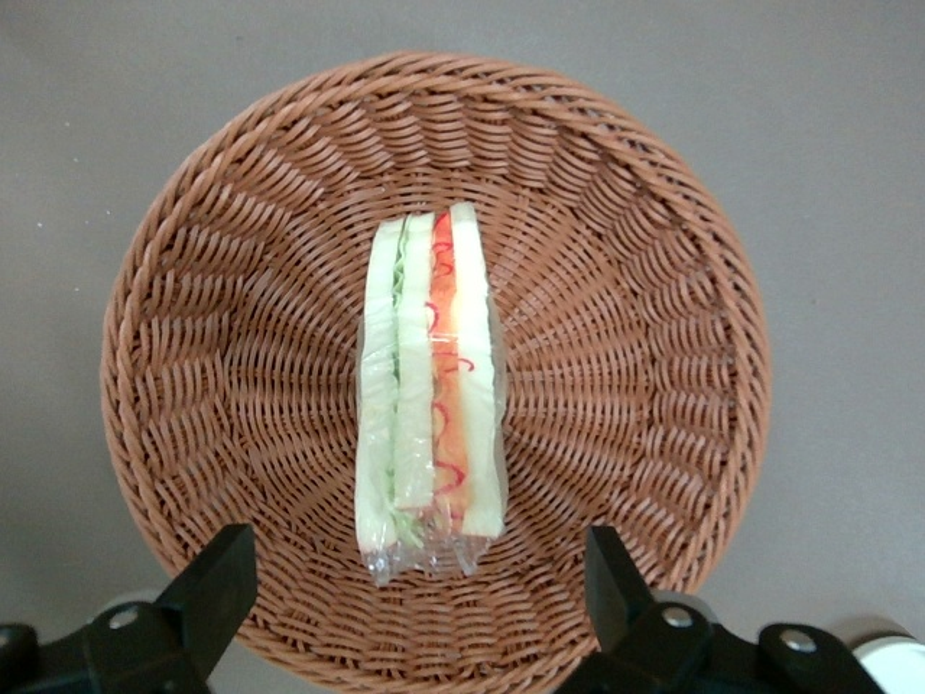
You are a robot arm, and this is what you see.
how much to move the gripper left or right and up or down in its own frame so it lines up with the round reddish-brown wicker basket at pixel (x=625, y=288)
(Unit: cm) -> right 9.2 cm and up 6.5 cm
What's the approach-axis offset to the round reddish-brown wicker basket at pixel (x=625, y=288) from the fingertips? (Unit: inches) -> about 5.0 in
